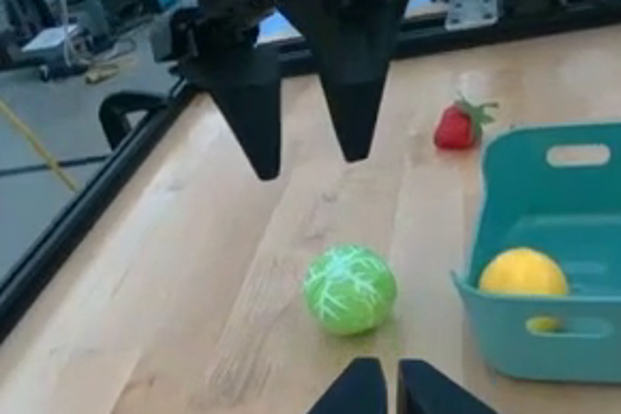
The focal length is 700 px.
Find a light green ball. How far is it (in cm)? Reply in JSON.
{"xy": [352, 282], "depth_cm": 36.4}
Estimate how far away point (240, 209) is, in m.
0.54
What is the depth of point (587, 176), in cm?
40.8
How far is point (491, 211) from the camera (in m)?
0.41
